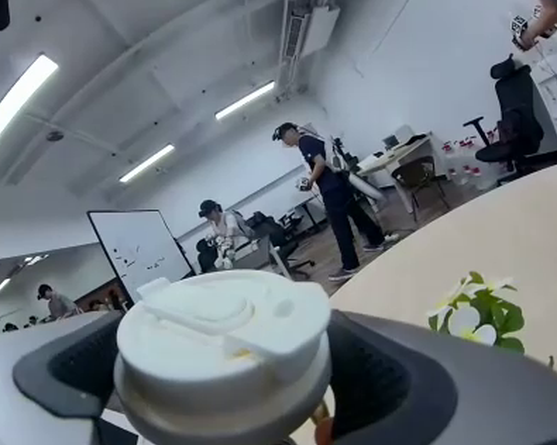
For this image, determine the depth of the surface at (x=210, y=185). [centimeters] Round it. 425 centimeters
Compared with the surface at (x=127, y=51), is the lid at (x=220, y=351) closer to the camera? yes
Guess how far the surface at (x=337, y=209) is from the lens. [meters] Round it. 2.20 meters
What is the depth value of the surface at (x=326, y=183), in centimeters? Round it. 217 centimeters
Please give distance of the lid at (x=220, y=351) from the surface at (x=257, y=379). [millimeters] 18 millimeters
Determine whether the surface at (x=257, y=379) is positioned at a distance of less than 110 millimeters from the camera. yes
